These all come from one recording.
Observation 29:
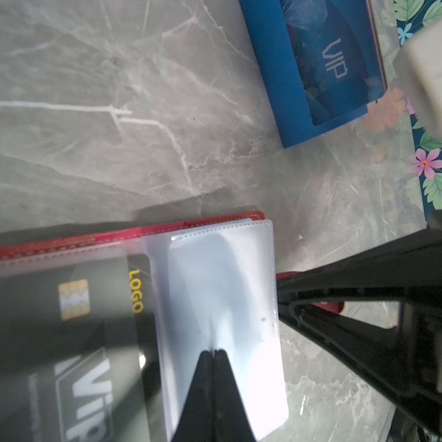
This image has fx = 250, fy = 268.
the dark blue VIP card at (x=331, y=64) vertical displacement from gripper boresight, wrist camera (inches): up 4.0
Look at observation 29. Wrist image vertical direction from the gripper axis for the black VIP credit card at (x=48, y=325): up
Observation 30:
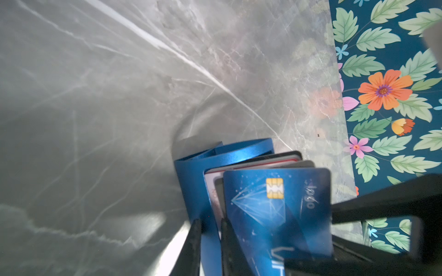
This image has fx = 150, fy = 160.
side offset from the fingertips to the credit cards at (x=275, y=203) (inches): right 1.2
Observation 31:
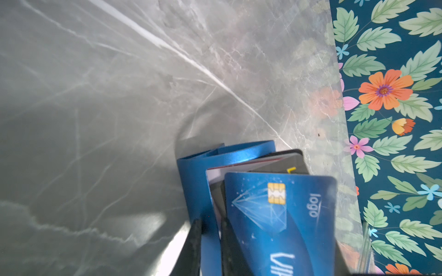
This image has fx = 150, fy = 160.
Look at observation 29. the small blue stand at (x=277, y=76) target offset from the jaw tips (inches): right 1.8, then up 3.8, then forward 5.2
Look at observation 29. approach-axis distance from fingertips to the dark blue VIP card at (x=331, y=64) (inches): 5.0
